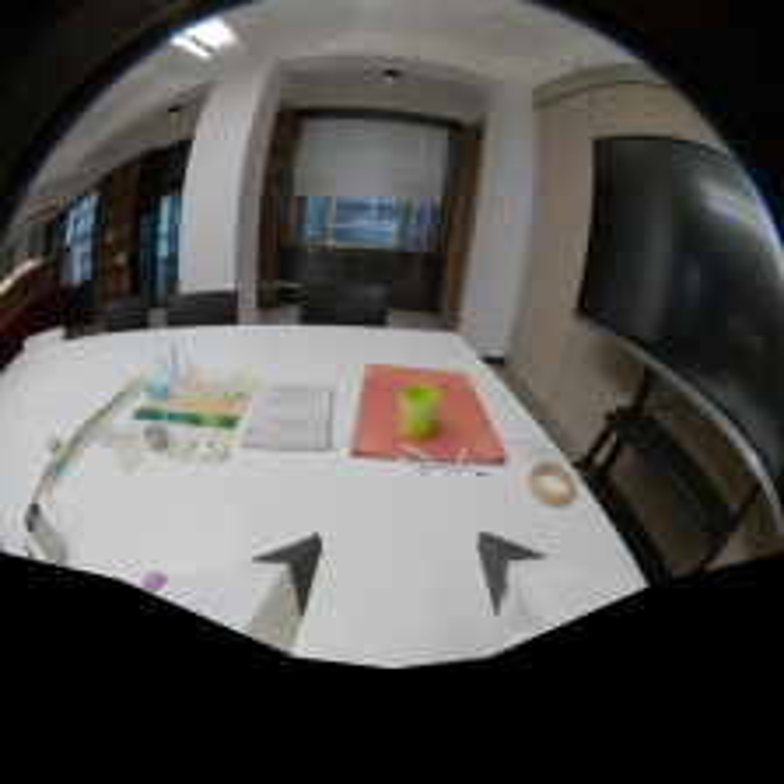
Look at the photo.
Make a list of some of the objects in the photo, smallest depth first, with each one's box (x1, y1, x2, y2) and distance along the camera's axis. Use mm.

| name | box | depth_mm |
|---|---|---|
| sticker sheet | [161, 438, 200, 462] | 478 |
| sticker sheet | [196, 441, 234, 466] | 491 |
| beige tape roll | [528, 462, 578, 508] | 509 |
| green cup | [399, 385, 441, 441] | 534 |
| white cable | [399, 444, 472, 476] | 537 |
| colorful paper craft | [133, 346, 259, 430] | 600 |
| gray book | [238, 382, 332, 452] | 602 |
| red folder | [350, 364, 508, 466] | 640 |
| black chair | [168, 290, 238, 329] | 1379 |
| black chair | [301, 284, 388, 329] | 1617 |

